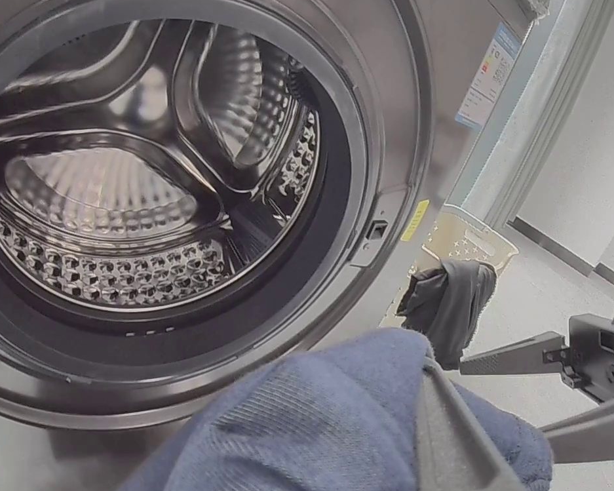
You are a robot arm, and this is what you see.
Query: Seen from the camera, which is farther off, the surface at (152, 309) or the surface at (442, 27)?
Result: surface at (152, 309)
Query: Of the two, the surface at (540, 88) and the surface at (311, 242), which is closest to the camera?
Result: surface at (311, 242)
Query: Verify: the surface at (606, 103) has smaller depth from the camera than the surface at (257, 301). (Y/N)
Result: N
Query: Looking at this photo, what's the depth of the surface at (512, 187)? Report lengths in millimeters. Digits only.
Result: 1705
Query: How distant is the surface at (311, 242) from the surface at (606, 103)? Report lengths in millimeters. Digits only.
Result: 2195
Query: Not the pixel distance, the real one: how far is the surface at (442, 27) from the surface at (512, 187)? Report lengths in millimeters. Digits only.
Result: 1830
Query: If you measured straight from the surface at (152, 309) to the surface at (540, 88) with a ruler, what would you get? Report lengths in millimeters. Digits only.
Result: 1845
